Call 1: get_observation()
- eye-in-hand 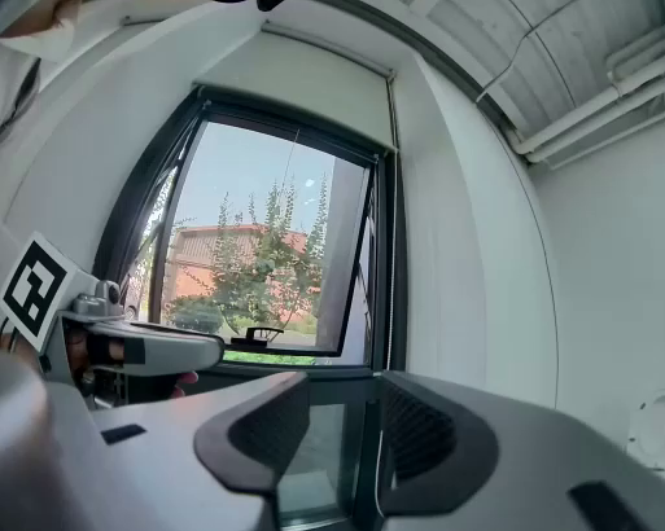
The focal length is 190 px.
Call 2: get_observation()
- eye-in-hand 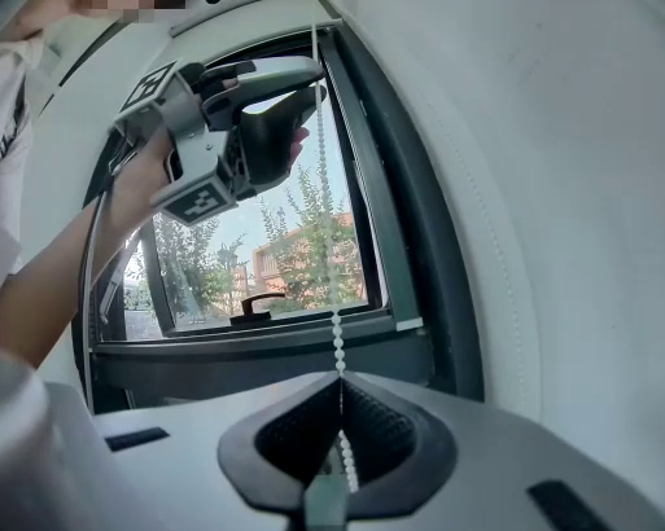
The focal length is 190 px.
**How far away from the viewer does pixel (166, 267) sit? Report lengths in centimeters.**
53.1 cm

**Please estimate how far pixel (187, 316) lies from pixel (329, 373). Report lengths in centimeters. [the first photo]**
49.6 cm

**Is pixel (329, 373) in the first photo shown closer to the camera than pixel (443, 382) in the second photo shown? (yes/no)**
no

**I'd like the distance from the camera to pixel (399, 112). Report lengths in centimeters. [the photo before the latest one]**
73.1 cm

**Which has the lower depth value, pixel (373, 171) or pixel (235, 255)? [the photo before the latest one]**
pixel (235, 255)

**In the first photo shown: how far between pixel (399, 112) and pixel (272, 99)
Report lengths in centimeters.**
55.7 cm

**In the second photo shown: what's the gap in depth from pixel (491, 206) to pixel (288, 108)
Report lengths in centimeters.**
2.4 cm

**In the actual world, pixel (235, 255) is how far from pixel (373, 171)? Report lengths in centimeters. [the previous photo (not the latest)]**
58.2 cm

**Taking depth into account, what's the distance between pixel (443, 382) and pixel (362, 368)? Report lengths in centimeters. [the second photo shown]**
10.2 cm

